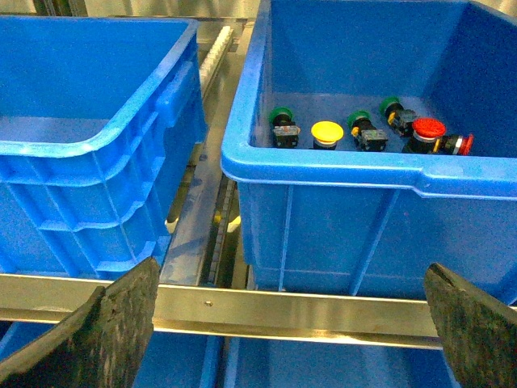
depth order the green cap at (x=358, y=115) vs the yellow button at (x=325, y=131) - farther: the green cap
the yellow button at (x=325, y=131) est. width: 4.3 centimeters
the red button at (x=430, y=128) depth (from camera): 45.4 centimeters
